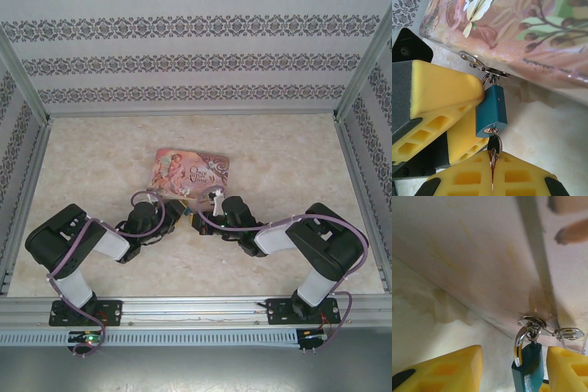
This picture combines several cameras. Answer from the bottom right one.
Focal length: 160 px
Report fingertip-to-metal hasp located at (534,323) range. No need to be exact. 2cm
depth of the silver shackle located at (518,348)
No need to be exact. 9cm
Tell me the gap between the fingertips and the padlock located at (528,369). No need to be exact. 1cm
